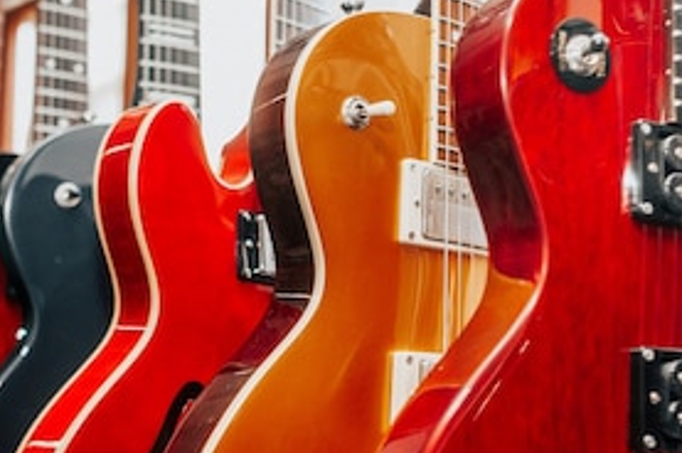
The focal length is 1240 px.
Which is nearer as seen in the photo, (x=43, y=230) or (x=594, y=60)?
(x=594, y=60)

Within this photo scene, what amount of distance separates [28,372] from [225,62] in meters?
1.04

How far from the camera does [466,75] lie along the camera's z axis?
73cm

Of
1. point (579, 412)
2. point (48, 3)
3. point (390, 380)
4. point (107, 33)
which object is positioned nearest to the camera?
point (579, 412)

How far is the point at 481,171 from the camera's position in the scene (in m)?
0.73

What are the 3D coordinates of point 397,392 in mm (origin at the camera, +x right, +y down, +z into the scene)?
(38, 111, 824)

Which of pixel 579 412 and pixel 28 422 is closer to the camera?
pixel 579 412

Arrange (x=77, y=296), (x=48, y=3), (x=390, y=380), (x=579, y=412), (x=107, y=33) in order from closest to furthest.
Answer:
(x=579, y=412) < (x=390, y=380) < (x=77, y=296) < (x=48, y=3) < (x=107, y=33)

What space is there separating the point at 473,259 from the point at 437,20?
0.58 ft

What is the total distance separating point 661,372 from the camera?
0.70m

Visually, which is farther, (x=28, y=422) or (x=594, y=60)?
(x=28, y=422)

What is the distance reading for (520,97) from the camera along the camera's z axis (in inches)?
27.6

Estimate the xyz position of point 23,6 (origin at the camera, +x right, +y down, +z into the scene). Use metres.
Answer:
(-0.65, -0.45, 2.55)

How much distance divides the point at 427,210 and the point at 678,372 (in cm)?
24

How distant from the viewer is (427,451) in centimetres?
62

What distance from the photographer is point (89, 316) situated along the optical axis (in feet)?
3.29

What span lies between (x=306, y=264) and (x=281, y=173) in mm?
63

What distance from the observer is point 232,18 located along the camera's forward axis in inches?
78.5

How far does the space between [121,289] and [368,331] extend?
0.22 meters

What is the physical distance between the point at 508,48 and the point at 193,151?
1.11ft

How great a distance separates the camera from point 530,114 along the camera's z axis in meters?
0.70

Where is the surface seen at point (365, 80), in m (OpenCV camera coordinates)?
(0.02, -0.10, 0.87)

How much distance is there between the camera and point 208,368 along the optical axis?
0.92 m
